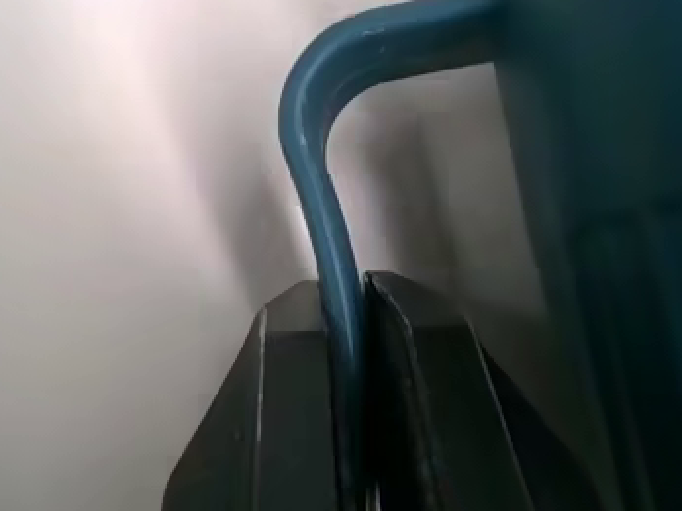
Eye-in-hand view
[INFO] the surface at (206, 249) depth estimate: 13 centimeters
[INFO] distance between the surface at (671, 232) and the surface at (183, 155): 9 centimeters
[INFO] viewer distance to the surface at (187, 294): 13 centimeters
[INFO] farther from camera (the surface at (341, 77) vs the surface at (189, 463)): The surface at (341, 77)
[INFO] Euclidean distance the surface at (341, 77) to the surface at (187, 294): 5 centimeters
